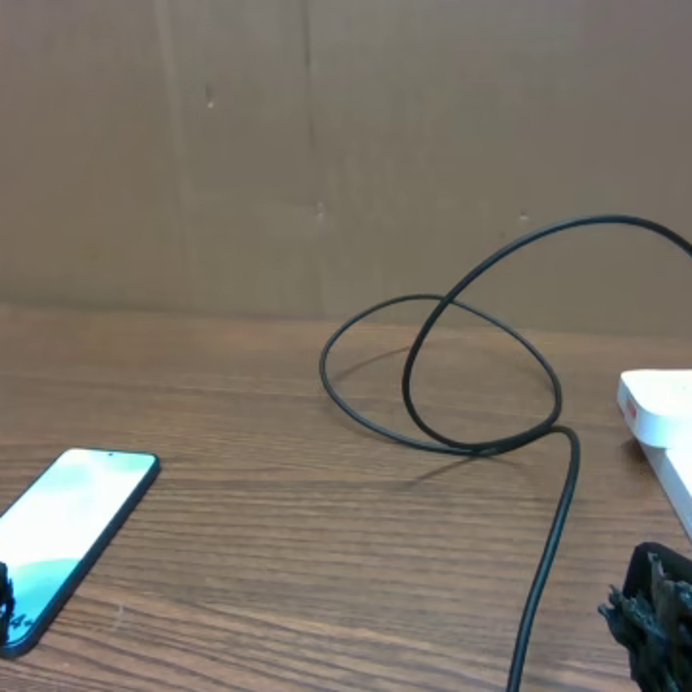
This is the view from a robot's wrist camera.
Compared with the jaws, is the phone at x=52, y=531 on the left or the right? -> left
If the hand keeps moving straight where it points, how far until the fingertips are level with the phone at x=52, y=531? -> approximately 21.5 cm
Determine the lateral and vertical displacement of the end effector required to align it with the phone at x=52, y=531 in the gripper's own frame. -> left 16.1 cm; down 18.3 cm
